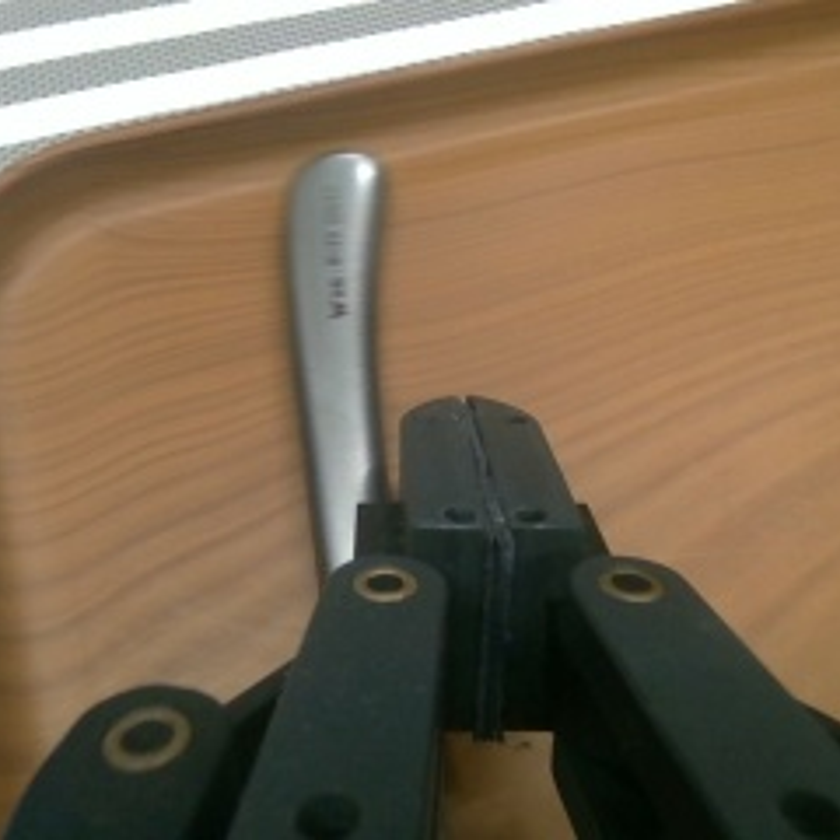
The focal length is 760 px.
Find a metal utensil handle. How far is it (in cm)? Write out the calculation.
Pixel: (337, 299)
Edges: (300, 364), (373, 363)
Size in the image = √((373 - 300)² + (364 - 363)²) = 73 px
True size ≈ 1.2 cm
Depth = focal length × true size / size in the image = 760 × 1.2 / 73 = 12.5 cm
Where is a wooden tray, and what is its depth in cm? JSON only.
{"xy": [778, 351], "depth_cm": 12.9}
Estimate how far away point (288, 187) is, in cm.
14.2
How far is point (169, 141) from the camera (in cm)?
13.6
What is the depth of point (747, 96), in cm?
15.9
